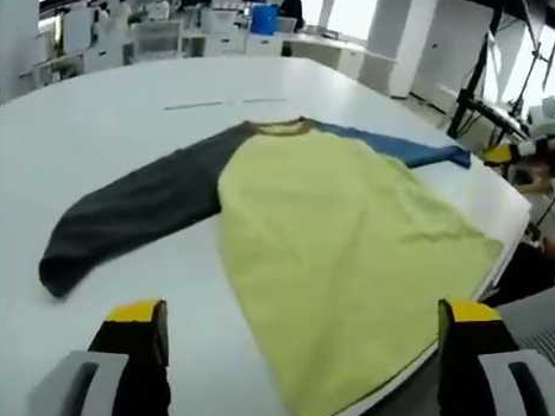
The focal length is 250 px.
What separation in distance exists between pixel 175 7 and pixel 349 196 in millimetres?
6559

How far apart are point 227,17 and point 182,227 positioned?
96.91 inches

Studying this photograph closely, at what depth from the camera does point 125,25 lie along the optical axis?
1.504 metres

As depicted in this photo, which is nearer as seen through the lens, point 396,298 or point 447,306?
point 447,306

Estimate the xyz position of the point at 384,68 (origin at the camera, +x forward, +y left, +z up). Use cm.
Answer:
(347.2, -174.5, 233.3)

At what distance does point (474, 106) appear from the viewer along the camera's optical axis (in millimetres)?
611

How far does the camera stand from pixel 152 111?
1.516ft

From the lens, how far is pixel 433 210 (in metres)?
0.326

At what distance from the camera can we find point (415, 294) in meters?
0.223

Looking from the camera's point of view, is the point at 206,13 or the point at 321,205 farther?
the point at 206,13

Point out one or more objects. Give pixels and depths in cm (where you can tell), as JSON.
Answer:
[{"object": "white counter", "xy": [18, 180]}, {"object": "mustard-edged collar", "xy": [282, 127], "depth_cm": 45.0}]

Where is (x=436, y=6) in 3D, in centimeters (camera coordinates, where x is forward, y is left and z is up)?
(301.1, -304.5, 399.5)

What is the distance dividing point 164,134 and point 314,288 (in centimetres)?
34.8

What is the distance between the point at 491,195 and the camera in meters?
0.402

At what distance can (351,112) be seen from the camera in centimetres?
59.2

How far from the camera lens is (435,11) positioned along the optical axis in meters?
3.082

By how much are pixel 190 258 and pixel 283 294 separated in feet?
0.309

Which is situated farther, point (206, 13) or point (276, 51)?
point (276, 51)
